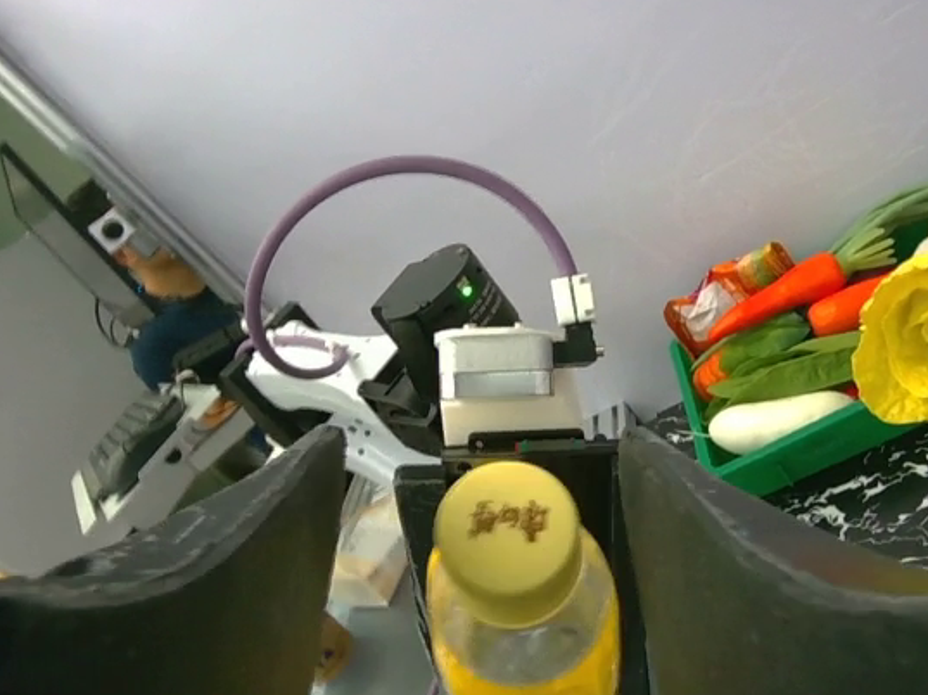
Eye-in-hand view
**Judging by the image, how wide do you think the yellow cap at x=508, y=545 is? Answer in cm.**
3.0

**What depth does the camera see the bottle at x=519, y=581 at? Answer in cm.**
13.6

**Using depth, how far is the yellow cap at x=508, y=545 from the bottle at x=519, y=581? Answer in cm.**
0.7

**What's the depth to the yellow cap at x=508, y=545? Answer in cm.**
13.8

